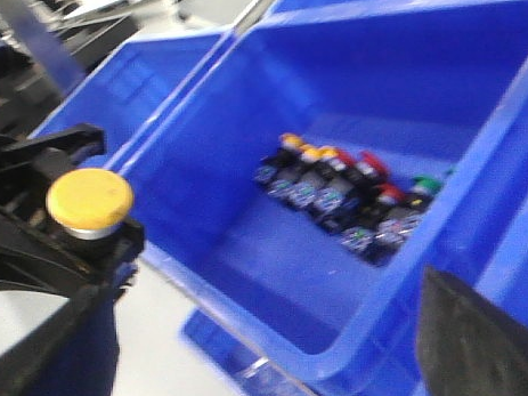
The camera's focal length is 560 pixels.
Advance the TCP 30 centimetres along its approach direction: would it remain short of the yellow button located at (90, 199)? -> No
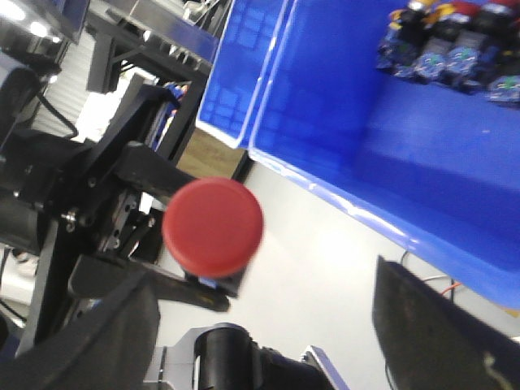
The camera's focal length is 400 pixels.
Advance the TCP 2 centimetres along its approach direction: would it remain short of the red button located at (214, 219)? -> Yes
